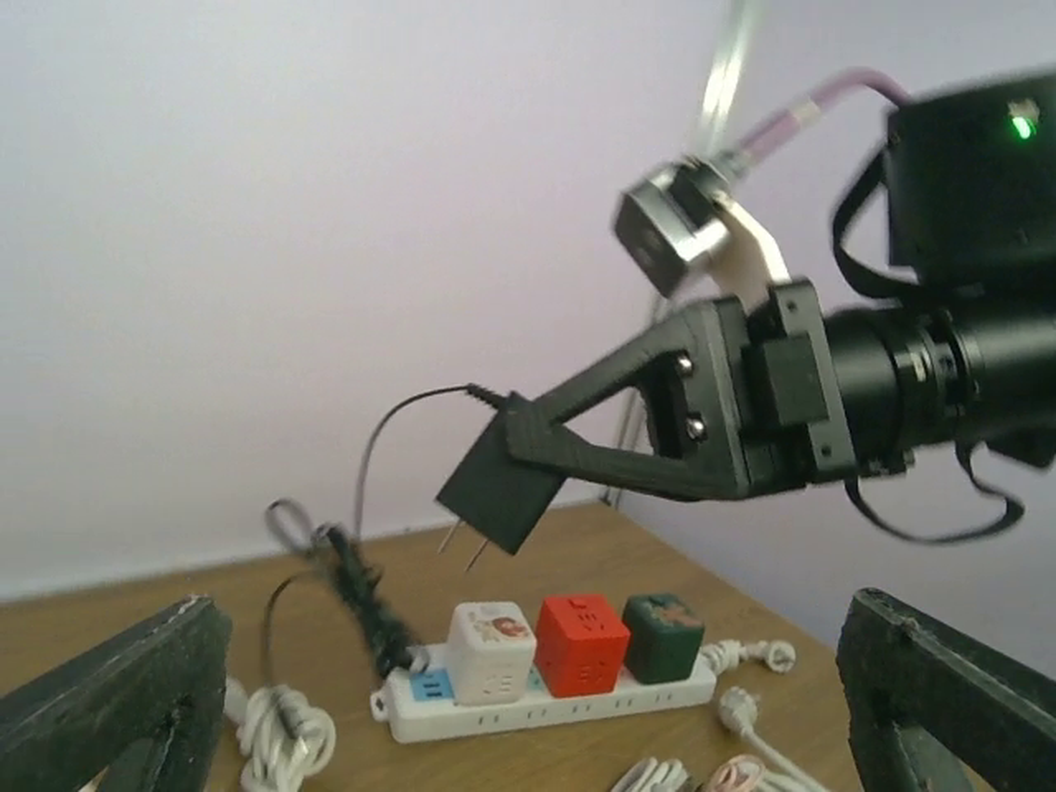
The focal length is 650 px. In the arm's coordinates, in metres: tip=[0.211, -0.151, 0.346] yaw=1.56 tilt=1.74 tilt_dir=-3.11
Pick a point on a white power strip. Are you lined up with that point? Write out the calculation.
White power strip: pixel (419, 710)
Going straight down, the gripper lands: below the picture
Gap right in the picture ~ -0.010 m
Gap up in the picture ~ 0.324 m
Picture right, in the arm's axes = (cos(yaw), sin(yaw)) = (cos(1.56), sin(1.56)) = (0.011, 1.000)
Picture up, in the arm's axes = (-sin(yaw), cos(yaw)) = (-1.000, 0.011)
Move = gap right * picture right + gap up * picture up = -0.010 * (0.011, 1.000) + 0.324 * (-1.000, 0.011) = (-0.324, -0.006) m
New position = tip + move = (0.211, -0.151) + (-0.324, -0.006) = (-0.113, -0.157) m
Length of the move = sqrt((-0.324)**2 + (-0.006)**2) = 0.324 m
Lined up (within 0.02 m)? 0.324 >= 0.02, so no
